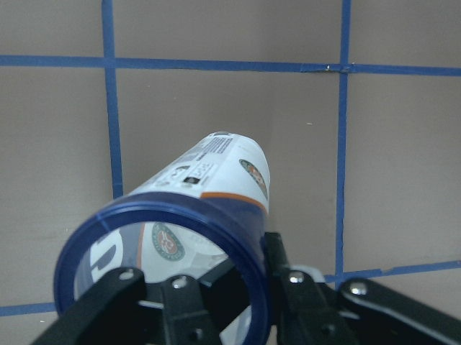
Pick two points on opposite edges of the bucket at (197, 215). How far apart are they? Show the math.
Real span ≈ 8.1 cm
Edge pixels: (69, 238), (263, 238)
Span in the image = 263 - 69 = 194 px
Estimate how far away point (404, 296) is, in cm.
10.4
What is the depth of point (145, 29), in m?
0.33
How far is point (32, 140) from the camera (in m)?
0.32
